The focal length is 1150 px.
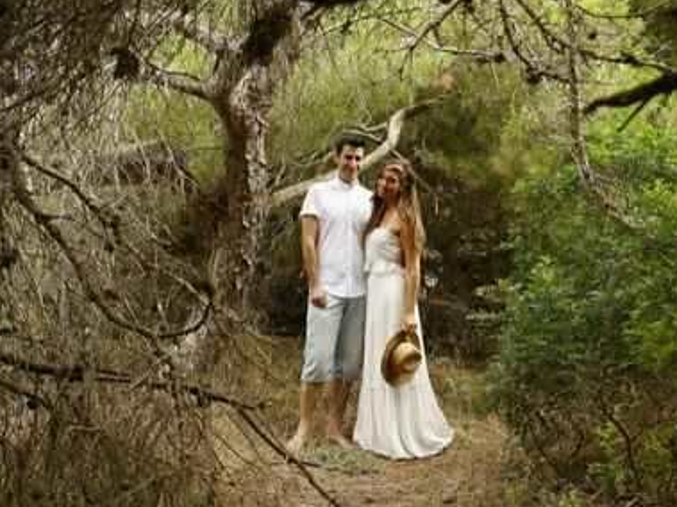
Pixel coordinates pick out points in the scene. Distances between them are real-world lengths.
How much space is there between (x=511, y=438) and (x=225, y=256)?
96.9 inches

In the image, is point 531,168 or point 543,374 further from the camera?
point 531,168

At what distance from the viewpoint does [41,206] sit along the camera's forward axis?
467cm

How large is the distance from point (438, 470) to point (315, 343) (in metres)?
1.39

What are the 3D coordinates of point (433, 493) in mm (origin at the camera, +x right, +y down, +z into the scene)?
(529, 1341, 6402)

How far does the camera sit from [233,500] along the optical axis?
4.70 metres

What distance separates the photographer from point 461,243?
446 inches

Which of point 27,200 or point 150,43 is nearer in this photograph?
point 27,200

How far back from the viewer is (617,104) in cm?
246

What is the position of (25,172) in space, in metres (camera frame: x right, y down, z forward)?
(-1.19, -0.31, 4.36)

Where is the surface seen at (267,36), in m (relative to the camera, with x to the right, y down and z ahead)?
(-0.42, -1.28, 6.77)

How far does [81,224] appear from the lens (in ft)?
14.0

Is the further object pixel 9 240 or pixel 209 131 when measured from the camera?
pixel 209 131

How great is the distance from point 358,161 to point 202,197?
3.81 feet

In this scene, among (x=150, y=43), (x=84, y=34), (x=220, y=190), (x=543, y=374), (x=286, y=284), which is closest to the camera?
(x=84, y=34)

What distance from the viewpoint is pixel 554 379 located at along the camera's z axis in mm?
6006

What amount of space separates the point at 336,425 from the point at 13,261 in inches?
186

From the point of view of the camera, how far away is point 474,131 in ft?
35.3

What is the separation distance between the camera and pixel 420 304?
1146cm

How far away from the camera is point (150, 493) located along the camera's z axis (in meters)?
3.81

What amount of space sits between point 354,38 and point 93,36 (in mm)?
4735

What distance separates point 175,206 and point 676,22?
4.48 meters

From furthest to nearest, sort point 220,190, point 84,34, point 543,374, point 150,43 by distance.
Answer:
point 220,190
point 543,374
point 150,43
point 84,34
